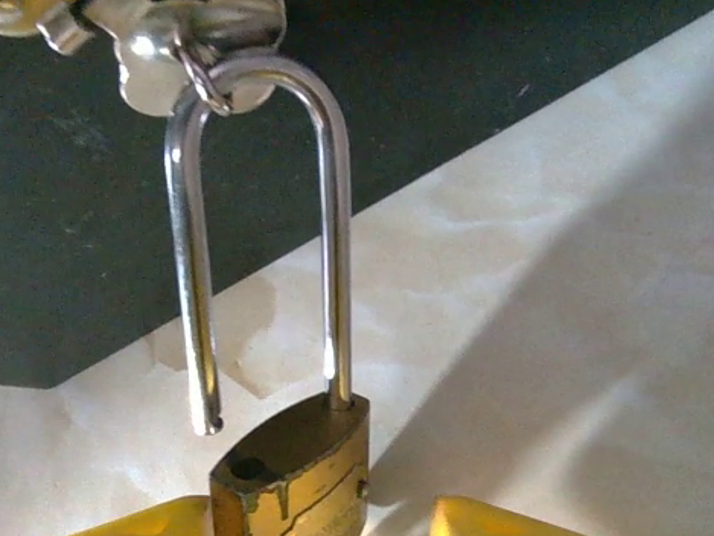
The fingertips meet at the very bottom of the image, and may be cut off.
Seen from my wrist camera, is the padlock at pixel 291,484 above or below my line, and how far, in centimetres?
Answer: 1.3 centimetres up
Which side of the fingers is the padlock at pixel 291,484 on, and how far over, in centimetres?
Answer: 0.5 centimetres left
